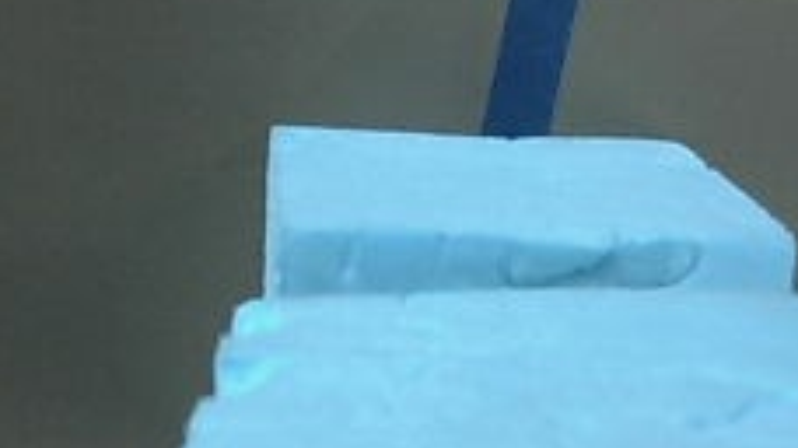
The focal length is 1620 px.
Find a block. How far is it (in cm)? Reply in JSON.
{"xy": [372, 211], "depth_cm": 18.8}
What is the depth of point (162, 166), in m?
0.24
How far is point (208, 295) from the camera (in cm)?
24.0
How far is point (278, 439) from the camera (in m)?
0.12
